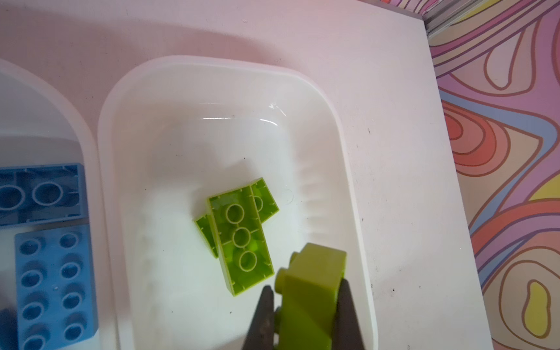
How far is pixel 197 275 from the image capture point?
175 millimetres

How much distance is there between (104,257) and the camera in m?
0.10

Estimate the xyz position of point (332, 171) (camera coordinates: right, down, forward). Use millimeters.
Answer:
(47, -3, 194)

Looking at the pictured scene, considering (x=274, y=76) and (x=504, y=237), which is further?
(x=504, y=237)

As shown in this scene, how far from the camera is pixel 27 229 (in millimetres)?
126

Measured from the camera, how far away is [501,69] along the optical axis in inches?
14.76

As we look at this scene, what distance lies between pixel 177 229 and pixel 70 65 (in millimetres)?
135

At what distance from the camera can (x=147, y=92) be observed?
0.13m

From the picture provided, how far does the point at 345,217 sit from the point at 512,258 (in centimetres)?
42.8

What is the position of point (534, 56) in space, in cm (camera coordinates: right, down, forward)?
(39.4, -17.1, 34.0)

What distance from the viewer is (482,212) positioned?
1.382 ft

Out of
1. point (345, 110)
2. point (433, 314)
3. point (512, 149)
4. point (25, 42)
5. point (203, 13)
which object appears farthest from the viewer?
point (512, 149)

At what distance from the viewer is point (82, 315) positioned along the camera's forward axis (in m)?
0.13

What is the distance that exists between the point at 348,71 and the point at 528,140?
0.33 metres

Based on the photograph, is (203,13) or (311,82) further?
(203,13)

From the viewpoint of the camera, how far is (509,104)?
37.1 cm

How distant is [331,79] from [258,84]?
14.5 centimetres

